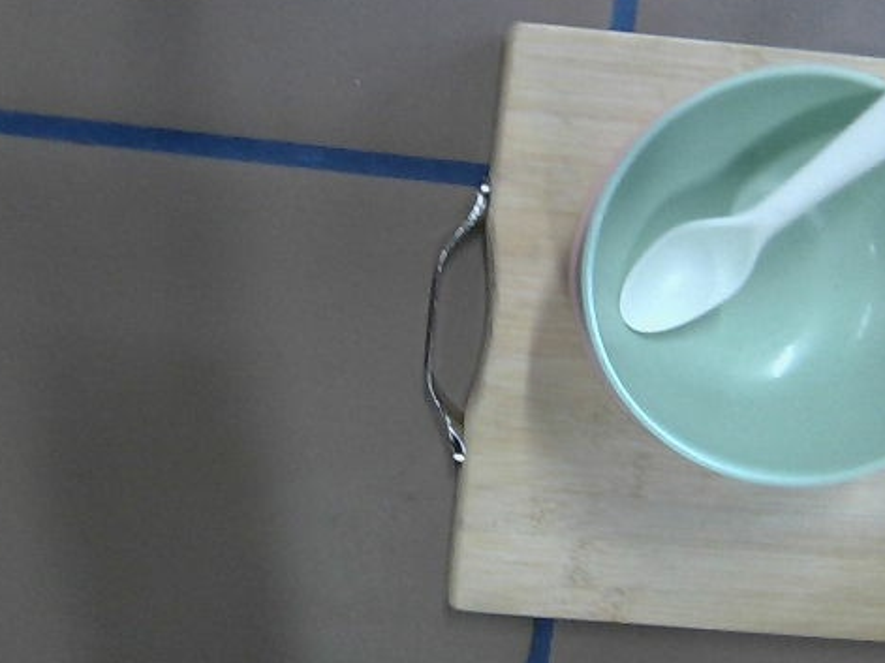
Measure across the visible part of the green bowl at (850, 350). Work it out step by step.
Actual size ≈ 13.4 cm
Edges: (784, 68), (784, 485)
Apparent size = 485 - 68 = 417 px
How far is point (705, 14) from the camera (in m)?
0.355
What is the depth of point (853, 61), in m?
0.355
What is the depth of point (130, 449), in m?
0.356
